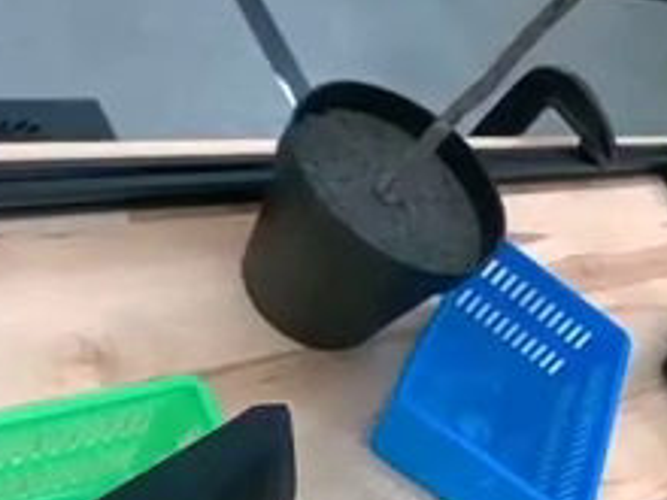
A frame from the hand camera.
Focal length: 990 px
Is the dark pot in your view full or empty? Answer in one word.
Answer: Full
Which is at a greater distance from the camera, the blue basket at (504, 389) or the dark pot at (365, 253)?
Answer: The blue basket
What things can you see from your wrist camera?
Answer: I can see a dark pot with a stem in it, a blue basket, a green basket and a pale wooden surface.
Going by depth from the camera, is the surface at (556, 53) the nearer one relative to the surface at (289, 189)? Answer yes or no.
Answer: No
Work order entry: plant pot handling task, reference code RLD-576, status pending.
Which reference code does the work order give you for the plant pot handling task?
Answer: The reference code is RLD-576.
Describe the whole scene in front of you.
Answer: A dark pot with grey filling and a stem sticking out of it is tilted in the view above a pale wooden surface. A blue plastic basket with slots is to the right, and part of a bright green one is at the lower left. Beyond the edge of the wood there is a grey area.
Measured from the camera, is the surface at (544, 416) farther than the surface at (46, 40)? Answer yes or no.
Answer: No
